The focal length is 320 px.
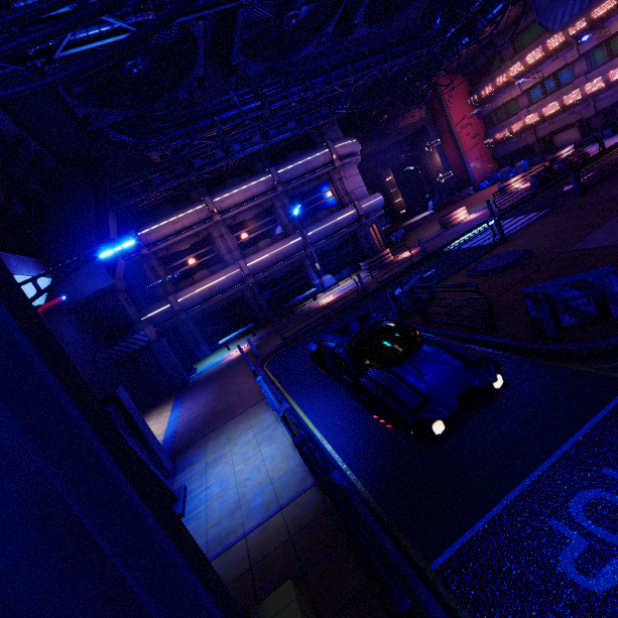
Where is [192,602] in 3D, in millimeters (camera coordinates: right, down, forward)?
(-457, 1145, 1258)

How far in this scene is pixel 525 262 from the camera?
1078cm

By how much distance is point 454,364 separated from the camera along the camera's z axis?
5678mm

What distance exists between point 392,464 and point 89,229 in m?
17.6

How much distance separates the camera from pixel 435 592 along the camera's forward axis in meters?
3.67

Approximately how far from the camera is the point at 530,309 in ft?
22.5

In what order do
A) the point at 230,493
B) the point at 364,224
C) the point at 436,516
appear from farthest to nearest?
the point at 364,224, the point at 230,493, the point at 436,516

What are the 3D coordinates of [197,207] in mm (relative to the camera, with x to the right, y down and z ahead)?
(-7264, -6600, 20790)

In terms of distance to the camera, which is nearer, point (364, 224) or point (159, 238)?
point (159, 238)

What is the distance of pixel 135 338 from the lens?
16970 mm

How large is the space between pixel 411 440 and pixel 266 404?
5.18 metres

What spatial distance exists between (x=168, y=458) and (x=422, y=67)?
29964 mm

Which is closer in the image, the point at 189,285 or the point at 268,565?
the point at 268,565

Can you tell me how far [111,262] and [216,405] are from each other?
10.6m

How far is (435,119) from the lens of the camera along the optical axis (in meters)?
36.1

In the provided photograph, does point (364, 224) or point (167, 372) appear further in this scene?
point (364, 224)

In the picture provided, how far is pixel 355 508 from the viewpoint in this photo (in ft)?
16.3

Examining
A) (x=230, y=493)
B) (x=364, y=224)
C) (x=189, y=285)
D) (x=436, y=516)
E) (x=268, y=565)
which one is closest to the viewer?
(x=436, y=516)

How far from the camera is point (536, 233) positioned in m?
13.0

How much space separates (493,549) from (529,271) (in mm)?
8651

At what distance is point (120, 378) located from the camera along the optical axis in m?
16.5

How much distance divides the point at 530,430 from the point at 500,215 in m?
18.4

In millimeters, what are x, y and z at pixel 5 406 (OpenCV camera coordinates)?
(-992, 320, 1042)
